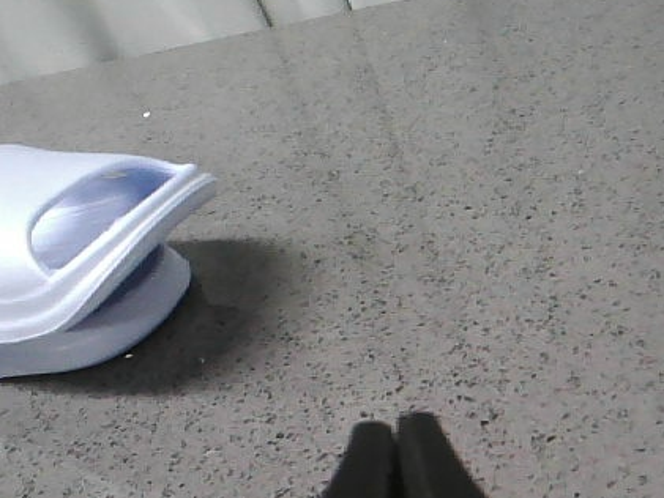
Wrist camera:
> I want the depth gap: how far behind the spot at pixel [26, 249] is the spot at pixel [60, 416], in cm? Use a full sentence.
Taking the spot at pixel [26, 249] as the reference, the spot at pixel [60, 416] is farther away by 5.3 centimetres.
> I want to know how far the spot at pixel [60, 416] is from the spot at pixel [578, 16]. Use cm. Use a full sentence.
The distance separating the spot at pixel [60, 416] and the spot at pixel [578, 16] is roughly 35.7 centimetres.
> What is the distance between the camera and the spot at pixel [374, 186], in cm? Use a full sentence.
In this image, the depth of the spot at pixel [374, 186] is roughly 39.0 centimetres.
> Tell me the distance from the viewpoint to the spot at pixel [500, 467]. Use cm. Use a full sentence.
The spot at pixel [500, 467] lies at roughly 23.3 centimetres from the camera.
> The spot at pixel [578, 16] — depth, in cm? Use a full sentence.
The estimated depth of the spot at pixel [578, 16] from the camera is 45.8 centimetres.
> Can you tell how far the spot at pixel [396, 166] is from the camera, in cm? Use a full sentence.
The spot at pixel [396, 166] appears at a camera distance of 39.8 centimetres.
